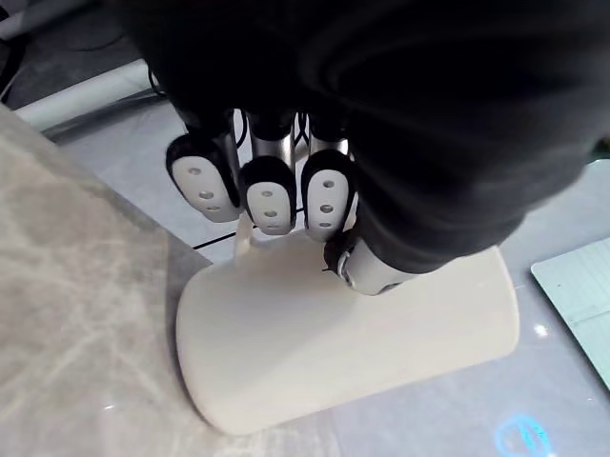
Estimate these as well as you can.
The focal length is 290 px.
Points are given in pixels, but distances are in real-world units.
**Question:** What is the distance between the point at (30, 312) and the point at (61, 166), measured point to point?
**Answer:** 6.7 cm.

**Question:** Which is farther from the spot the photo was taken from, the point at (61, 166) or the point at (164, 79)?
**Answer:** The point at (61, 166).

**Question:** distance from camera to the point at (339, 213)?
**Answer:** 11.2 cm.

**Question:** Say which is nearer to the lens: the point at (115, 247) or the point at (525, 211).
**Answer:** The point at (525, 211).

